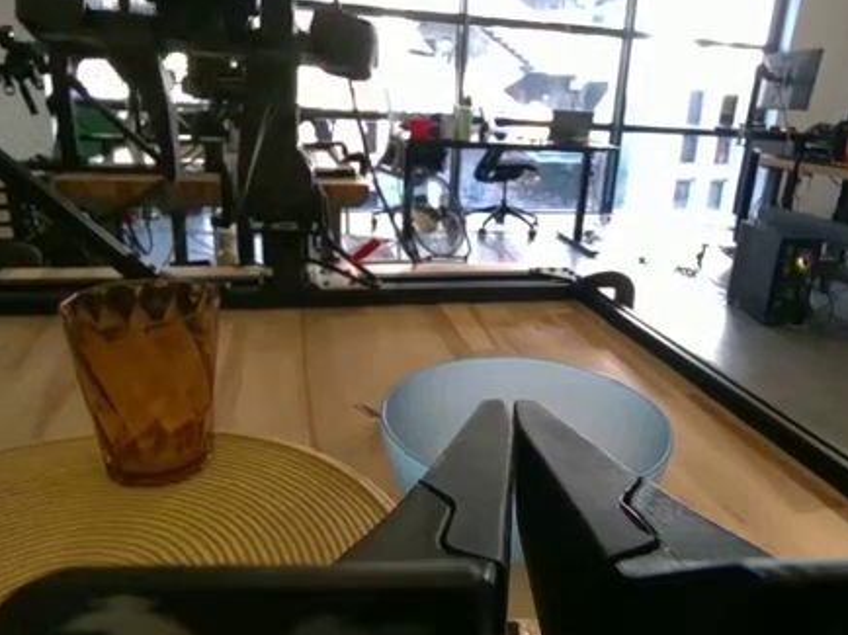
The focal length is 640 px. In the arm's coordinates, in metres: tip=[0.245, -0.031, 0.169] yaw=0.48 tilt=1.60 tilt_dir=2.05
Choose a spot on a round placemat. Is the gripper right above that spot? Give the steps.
Round placemat: at (18, 514)
Going straight down, the gripper lands: below the picture
Offset right in the picture ≈ -0.262 m
Offset up in the picture ≈ 0.212 m
Picture right, in the arm's axes = (cos(yaw), sin(yaw)) = (cos(0.48), sin(0.48)) = (0.887, 0.462)
Picture up, in the arm's axes = (-sin(yaw), cos(yaw)) = (-0.462, 0.887)
Move = offset right · picture right + offset up · picture up = -0.262 · (0.887, 0.462) + 0.212 · (-0.462, 0.887) = (-0.330, 0.067) m
Goal = tip + move = (0.245, -0.031) + (-0.330, 0.067) = (-0.085, 0.036) m
Length of the move = √((-0.330)² + 0.067²) = 0.337 m
Lined up (within 0.02 m)? 0.337 ≥ 0.02, so no
